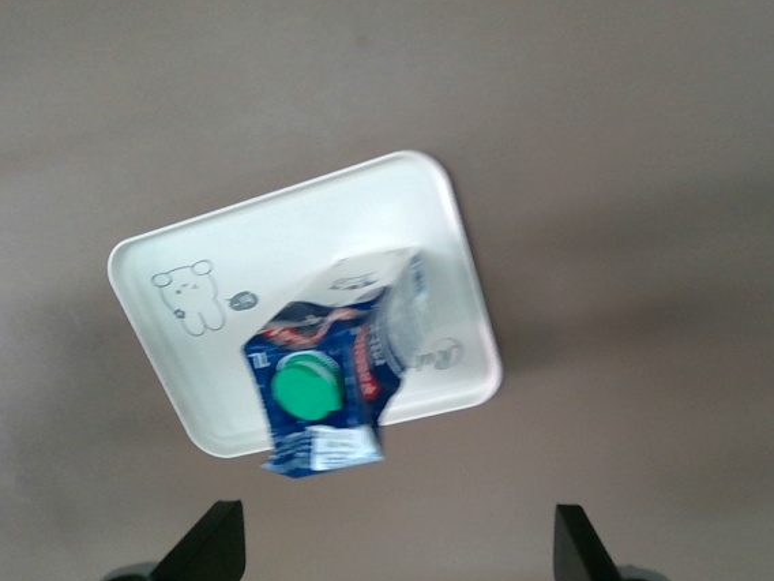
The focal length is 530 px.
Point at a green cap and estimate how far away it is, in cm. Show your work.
Location: (307, 381)
Opposite edges: (271, 386), (341, 386)
Size in the image = 341 - 271 = 70 px
True size: about 3.5 cm
Depth = focal length * true size / size in the image = 530 * 3.5 / 70 = 26.5 cm
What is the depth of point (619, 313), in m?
0.433
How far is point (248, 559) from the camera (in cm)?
57.1
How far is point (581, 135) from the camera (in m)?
0.389
